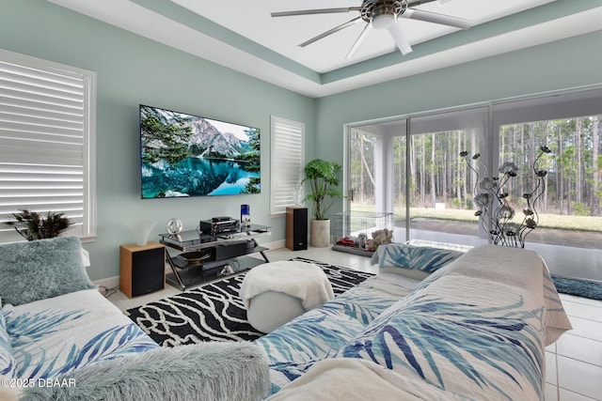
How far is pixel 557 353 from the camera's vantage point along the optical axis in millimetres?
1872

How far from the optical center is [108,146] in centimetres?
293

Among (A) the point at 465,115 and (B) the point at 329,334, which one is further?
(A) the point at 465,115

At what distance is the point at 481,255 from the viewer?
1.45 m

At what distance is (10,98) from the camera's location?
237 centimetres

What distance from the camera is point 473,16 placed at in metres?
3.09

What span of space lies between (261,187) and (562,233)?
13.2 feet

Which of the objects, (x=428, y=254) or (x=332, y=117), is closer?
(x=428, y=254)

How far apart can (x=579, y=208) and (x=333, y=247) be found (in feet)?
10.3

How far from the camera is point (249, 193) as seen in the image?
421cm

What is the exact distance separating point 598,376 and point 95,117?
4.46 m

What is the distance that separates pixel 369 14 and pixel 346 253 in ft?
10.8

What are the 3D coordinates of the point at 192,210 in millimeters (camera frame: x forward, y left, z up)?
(3658, 1435, -137)

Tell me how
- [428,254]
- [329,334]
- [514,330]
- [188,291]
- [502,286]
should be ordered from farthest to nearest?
[188,291], [428,254], [329,334], [502,286], [514,330]

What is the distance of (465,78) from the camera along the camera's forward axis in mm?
3854

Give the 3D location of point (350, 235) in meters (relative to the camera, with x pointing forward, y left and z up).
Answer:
(4.97, -0.89, -0.62)

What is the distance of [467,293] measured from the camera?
2.98ft

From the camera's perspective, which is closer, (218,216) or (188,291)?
(188,291)

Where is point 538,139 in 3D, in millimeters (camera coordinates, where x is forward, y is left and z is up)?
(3396, -2912, 750)

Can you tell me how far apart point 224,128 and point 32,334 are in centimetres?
296

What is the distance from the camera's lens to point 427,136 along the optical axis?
4254 millimetres

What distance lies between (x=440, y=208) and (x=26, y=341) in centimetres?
446

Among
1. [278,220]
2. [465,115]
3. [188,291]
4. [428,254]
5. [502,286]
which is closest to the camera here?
[502,286]
